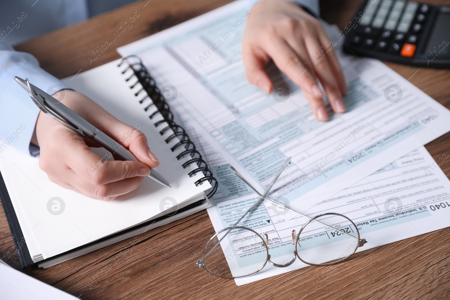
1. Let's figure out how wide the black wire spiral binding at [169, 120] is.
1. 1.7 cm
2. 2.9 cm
1.
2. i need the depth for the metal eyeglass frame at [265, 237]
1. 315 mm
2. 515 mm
1.
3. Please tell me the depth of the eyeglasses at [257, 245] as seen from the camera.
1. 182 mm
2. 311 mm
2.
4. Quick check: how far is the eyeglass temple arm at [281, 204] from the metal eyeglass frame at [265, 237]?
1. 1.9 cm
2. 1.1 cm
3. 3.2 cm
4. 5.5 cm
3.
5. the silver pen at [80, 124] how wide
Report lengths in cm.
1.1 cm
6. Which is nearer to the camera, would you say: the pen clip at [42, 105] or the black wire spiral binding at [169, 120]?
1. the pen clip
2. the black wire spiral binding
1.
